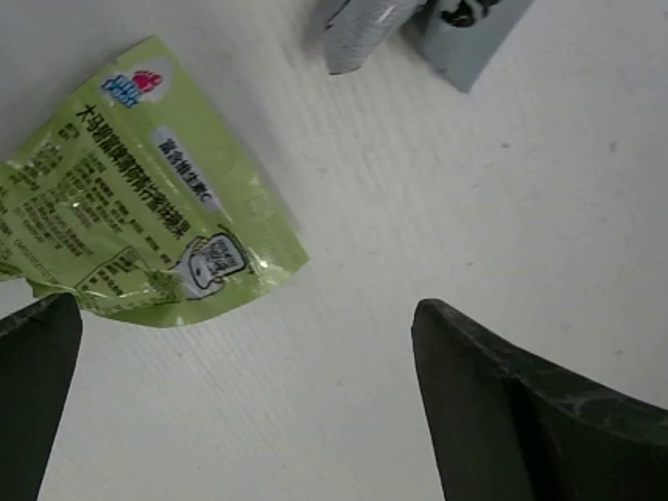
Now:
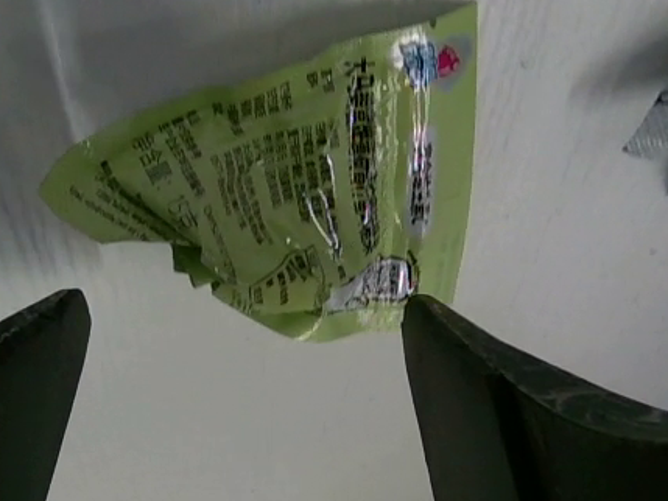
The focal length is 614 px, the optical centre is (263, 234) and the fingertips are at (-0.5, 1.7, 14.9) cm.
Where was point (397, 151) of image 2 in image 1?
[150, 154]
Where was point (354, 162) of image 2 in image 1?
[128, 176]
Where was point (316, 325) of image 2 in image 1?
[178, 311]
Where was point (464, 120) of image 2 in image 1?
[197, 112]
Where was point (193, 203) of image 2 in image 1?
[7, 241]
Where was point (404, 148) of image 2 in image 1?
[152, 150]
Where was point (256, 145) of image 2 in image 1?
[51, 192]
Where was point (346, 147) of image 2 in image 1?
[114, 167]
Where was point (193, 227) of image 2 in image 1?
[10, 257]
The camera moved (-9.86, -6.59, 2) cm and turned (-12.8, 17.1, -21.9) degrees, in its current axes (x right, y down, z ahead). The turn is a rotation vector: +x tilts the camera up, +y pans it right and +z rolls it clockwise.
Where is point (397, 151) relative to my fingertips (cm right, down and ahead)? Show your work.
In image 1: (150, 154)
Lens distortion: small
Without the rotation = (150, 154) rotated by (12.8, -17.1, 21.9) degrees = (8, -89)
Shift in x = 8 − 397 = -389 px
Pixels from centre = 8 − 263 = -255 px
Depth = (focal length × move right − pixels from centre × move ahead) ÷ shift = (614 × (-9.86) − (-255) × 2) ÷ (-389) = (-6054.04 − (-510)) ÷ (-389) = -5544.04 ÷ (-389) = 14.3 cm
Right of the camera = (x − centre x) × depth ÷ focal length = (397 − 263) × 14.3 ÷ 614 = 3.1 cm
Down from the camera = (y − centre y) × depth ÷ focal length = (151 − 234) × 14.3 ÷ 614 = -1.9 cm
Offset = (right, down, depth) − fingertips = (3.1, -1.9, 14.3) − (-0.5, 1.7, 14.9) = (3.6, -3.6, -0.6) cm
Would closing now pinch that exact spot? no
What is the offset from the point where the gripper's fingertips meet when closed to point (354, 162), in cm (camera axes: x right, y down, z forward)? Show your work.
In image 1: (128, 176)
Lens distortion: small
Without the rotation = (128, 176) rotated by (12.8, -17.1, 21.9) degrees = (-27, -76)
Shift in x = -27 − 354 = -381 px
Pixels from centre = -27 − 263 = -290 px
Depth = (focal length × move right − pixels from centre × move ahead) ÷ shift = (614 × (-9.86) − (-290) × 2) ÷ (-381) = (-6054.04 − (-580)) ÷ (-381) = -5474.04 ÷ (-381) = 14.4 cm
Right of the camera = (x − centre x) × depth ÷ focal length = (354 − 263) × 14.4 ÷ 614 = 2.1 cm
Down from the camera = (y − centre y) × depth ÷ focal length = (162 − 234) × 14.4 ÷ 614 = -1.7 cm
Offset = (right, down, depth) − fingertips = (2.1, -1.7, 14.4) − (-0.5, 1.7, 14.9) = (2.6, -3.4, -0.5) cm
Would closing now pinch that exact spot? no
